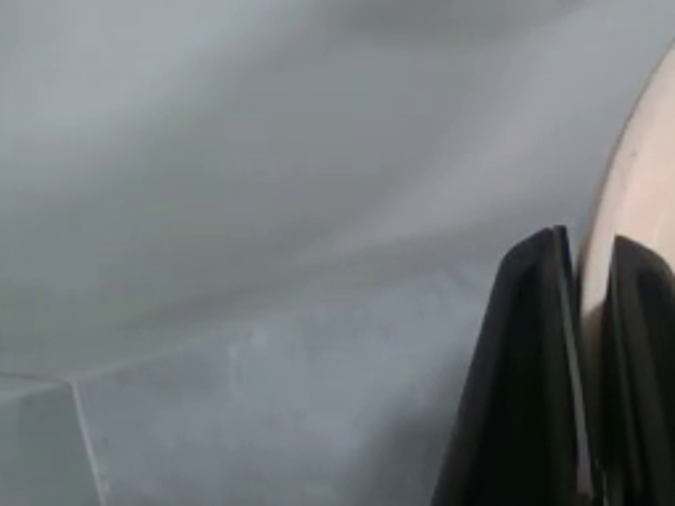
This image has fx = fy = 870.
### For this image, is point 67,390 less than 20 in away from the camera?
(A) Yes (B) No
B

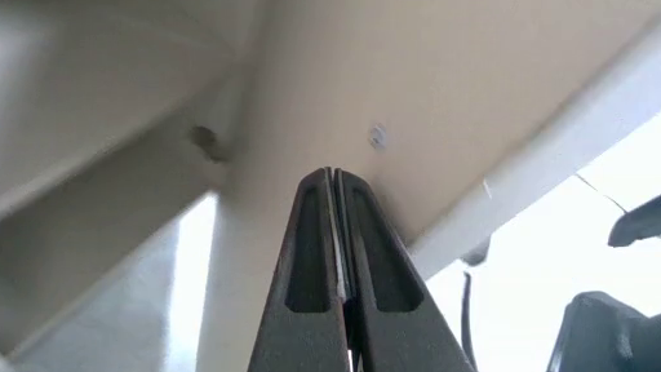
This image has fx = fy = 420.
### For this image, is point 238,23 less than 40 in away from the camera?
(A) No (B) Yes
B

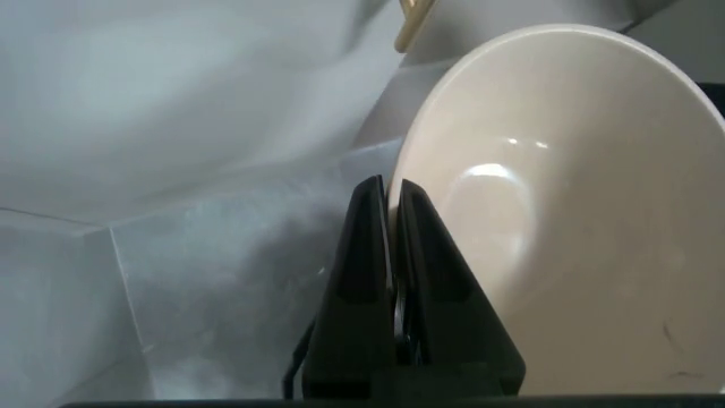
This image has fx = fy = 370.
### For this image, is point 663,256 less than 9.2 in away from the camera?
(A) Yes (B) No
A

